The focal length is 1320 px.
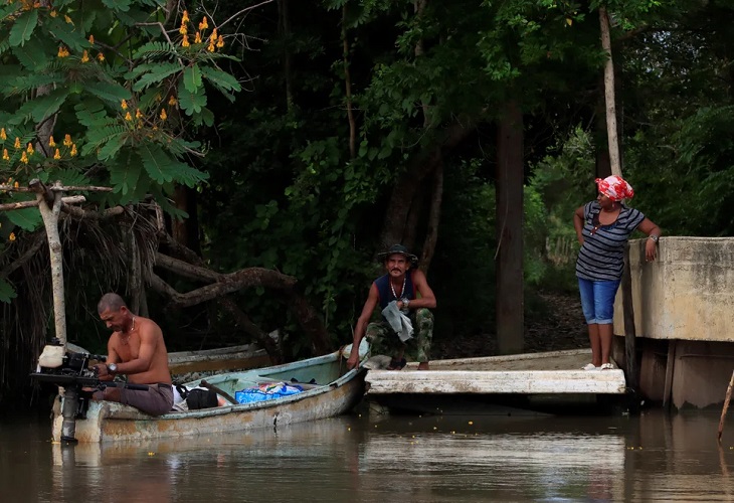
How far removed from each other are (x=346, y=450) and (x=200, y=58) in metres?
3.28

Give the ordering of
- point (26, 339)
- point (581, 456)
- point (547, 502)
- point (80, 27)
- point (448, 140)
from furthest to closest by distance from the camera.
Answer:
point (448, 140), point (26, 339), point (80, 27), point (581, 456), point (547, 502)

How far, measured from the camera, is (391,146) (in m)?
15.3

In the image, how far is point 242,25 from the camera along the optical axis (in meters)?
16.8

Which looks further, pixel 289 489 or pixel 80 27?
pixel 80 27

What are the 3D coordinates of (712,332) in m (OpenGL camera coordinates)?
(3.05, -0.71, -11.60)

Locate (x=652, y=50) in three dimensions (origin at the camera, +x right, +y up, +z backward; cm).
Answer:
(366, 257, -1689)

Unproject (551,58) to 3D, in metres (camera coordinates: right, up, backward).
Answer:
(1.83, 1.91, -13.08)

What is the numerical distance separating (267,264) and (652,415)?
5.76 m

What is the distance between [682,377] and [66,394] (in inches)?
222

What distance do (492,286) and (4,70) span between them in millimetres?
10002

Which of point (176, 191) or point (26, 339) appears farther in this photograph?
point (176, 191)

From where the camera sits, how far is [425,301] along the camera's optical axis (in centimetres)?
1277

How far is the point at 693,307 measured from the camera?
11.7 meters

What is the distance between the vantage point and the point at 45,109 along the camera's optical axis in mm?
10906

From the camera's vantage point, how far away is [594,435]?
424 inches

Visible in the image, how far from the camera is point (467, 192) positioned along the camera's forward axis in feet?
61.1

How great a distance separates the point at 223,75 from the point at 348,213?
5.72 meters

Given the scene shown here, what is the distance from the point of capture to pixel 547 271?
25.0 metres

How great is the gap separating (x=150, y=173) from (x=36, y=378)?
75.2 inches

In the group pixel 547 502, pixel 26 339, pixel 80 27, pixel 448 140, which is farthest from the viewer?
pixel 448 140

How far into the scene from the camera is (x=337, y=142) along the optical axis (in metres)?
16.2

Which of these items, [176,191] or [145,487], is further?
[176,191]
